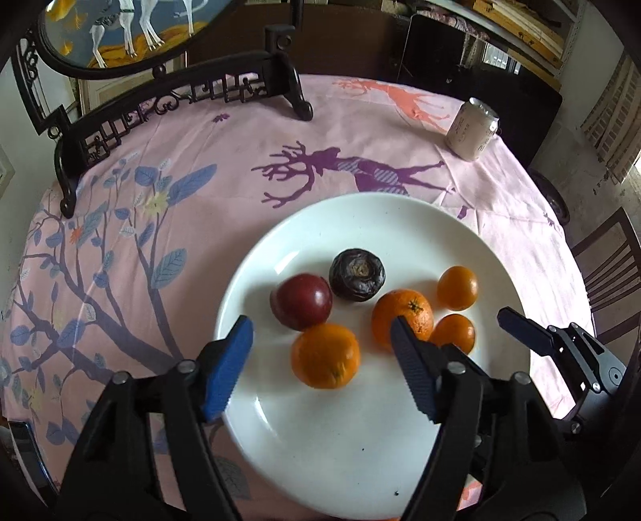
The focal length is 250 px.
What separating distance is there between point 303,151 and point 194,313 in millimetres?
208

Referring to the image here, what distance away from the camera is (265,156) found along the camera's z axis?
0.259 metres

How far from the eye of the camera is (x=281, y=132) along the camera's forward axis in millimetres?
286

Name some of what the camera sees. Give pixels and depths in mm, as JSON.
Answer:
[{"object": "tabletop", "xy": [192, 132], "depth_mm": 277}, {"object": "wide white plate", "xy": [353, 453], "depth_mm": 129}, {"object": "large orange", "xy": [325, 356], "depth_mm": 126}, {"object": "red plum", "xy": [303, 306], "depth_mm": 146}]

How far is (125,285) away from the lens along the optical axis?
17.2 cm

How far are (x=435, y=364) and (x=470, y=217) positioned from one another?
0.742 ft

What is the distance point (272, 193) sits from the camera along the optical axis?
0.231 metres

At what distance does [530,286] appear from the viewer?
21.3 centimetres

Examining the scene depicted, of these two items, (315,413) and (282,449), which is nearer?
(282,449)

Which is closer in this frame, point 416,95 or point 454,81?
point 416,95

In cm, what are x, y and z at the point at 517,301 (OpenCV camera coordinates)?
(18.2, 4.4, 17.1)

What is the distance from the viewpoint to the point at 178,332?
0.162m

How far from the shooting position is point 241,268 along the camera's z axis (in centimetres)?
15.5

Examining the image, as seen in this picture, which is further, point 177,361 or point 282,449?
point 177,361

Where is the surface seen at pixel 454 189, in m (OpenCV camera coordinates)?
(0.169, -0.081, 0.270)

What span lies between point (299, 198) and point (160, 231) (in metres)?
0.140

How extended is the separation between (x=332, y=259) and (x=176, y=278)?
132 millimetres

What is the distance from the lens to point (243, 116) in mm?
302
